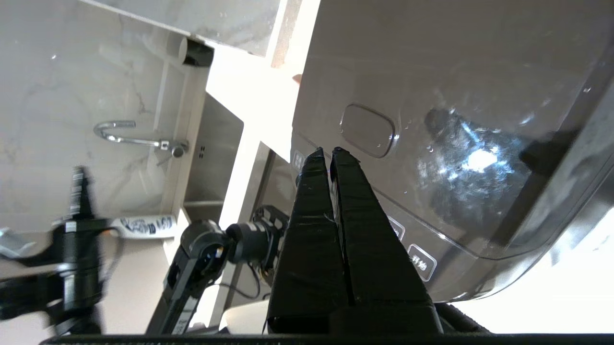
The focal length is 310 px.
1. What's the camera depth reading for the point at x=275, y=68?
About 71 cm from the camera.
2. I'd like the distance from the camera to the point at x=262, y=164.
Depth: 84 cm.
3. camera to the point at x=262, y=245 distance pls
Roughly 65 cm from the viewpoint.
4. Find the distance between the point at x=251, y=80 and the camera.
It's roughly 81 cm from the lens.
